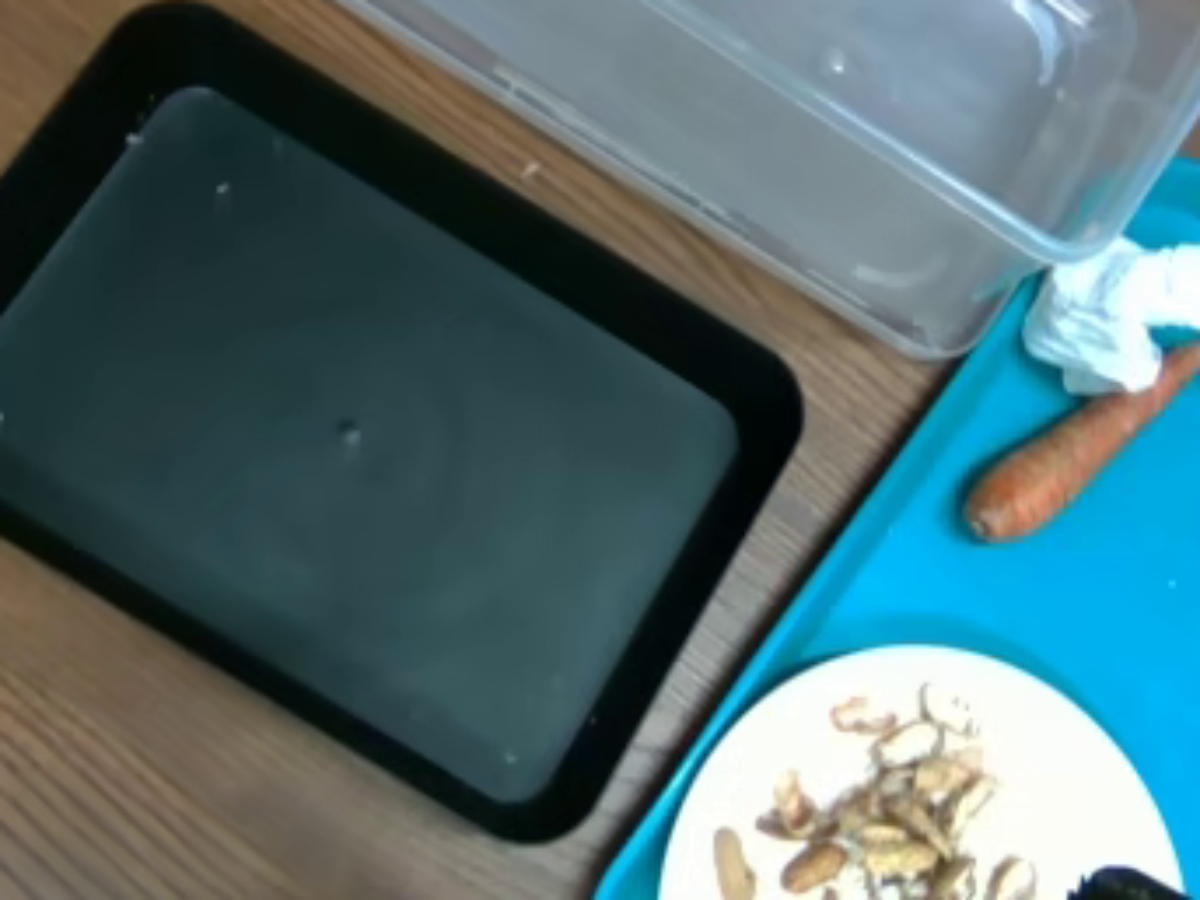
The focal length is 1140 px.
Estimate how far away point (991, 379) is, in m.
0.434
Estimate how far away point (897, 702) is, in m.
0.402
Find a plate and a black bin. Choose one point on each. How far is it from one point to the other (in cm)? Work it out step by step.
Plate: pixel (1047, 782), depth ≈ 39.9 cm
Black bin: pixel (330, 457), depth ≈ 39.7 cm
Difference in the image plane ≈ 27.7 cm
Depth difference = 39.9 - 39.7 = 0.2 cm
Distance = sqrt(difference in the image plane^2 + depth difference^2) = sqrt(27.7^2 + 0.2^2) = 27.7 cm
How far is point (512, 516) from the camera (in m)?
0.402
